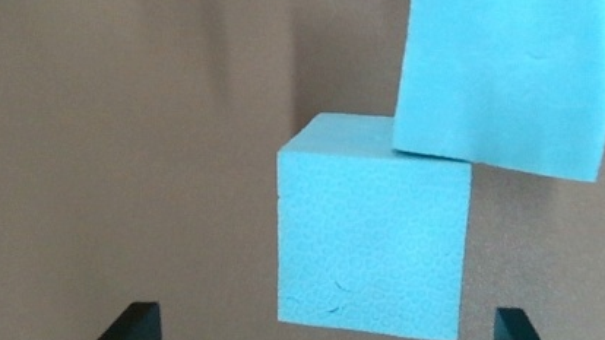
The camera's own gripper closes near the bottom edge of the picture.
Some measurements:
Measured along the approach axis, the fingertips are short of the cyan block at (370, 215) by 0.012 metres.
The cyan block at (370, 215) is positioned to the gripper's right.
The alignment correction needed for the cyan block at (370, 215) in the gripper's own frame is 0.012 metres right and 0.033 metres up.
